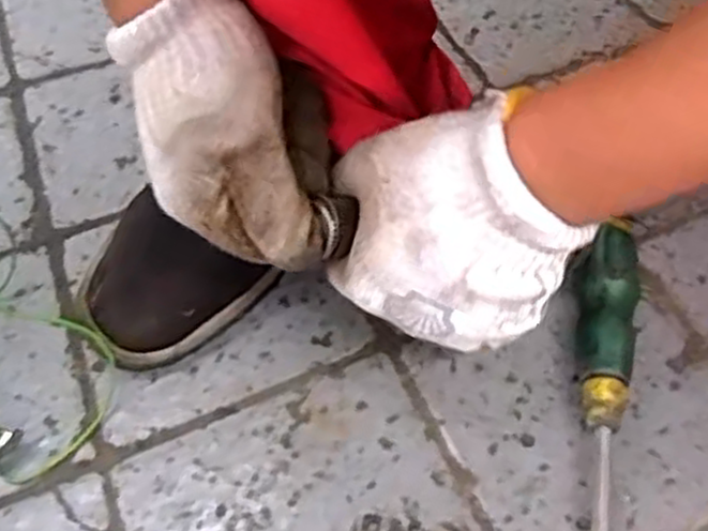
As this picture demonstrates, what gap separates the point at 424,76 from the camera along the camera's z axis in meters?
0.467

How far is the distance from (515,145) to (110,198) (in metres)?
0.304

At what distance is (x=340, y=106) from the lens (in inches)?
15.29

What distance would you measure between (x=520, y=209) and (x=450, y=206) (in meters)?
0.028

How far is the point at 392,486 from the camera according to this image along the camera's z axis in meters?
0.397

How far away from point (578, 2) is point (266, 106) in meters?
0.391

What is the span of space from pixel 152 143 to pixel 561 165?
167 millimetres

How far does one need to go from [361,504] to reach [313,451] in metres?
0.036

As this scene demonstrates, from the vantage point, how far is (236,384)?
0.436m

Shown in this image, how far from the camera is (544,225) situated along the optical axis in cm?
31.8

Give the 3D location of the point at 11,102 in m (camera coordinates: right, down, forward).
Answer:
(-0.238, -0.116, 0.574)

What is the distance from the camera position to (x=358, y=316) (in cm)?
45.5

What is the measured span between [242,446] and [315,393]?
0.044 m

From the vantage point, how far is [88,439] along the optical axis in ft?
1.383

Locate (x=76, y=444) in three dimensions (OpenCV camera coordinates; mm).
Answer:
(-135, 86, 421)

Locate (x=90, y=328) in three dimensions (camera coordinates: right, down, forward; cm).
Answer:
(-13.5, 3.0, 43.6)

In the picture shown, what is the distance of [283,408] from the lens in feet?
1.396

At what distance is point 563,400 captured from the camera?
420mm
